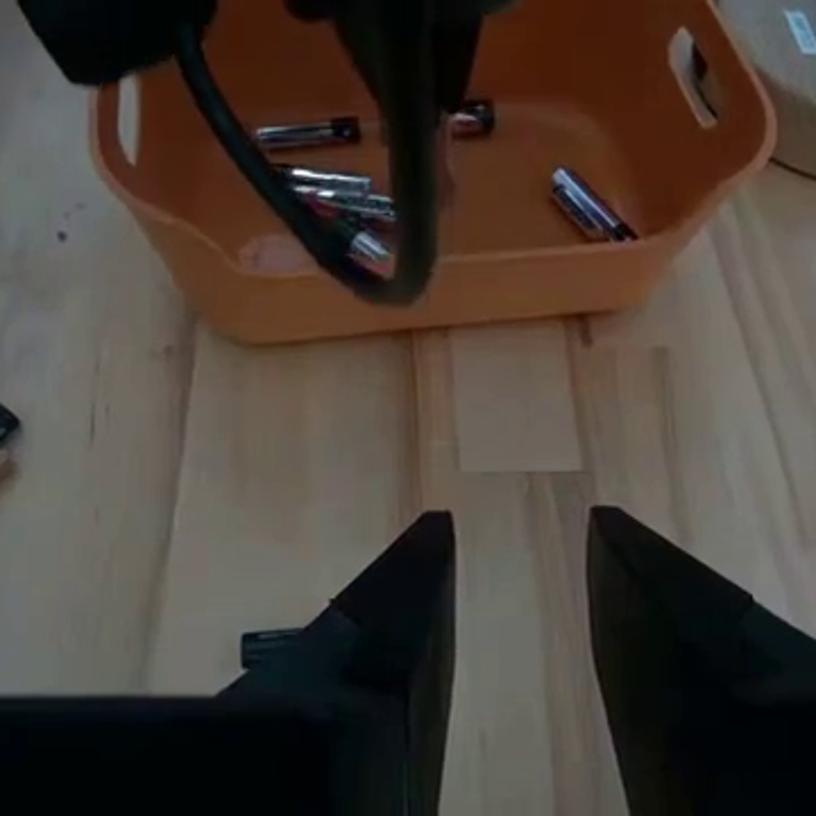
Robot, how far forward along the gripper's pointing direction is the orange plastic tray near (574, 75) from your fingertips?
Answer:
~10.0 inches
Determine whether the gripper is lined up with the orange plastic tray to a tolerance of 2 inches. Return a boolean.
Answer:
false
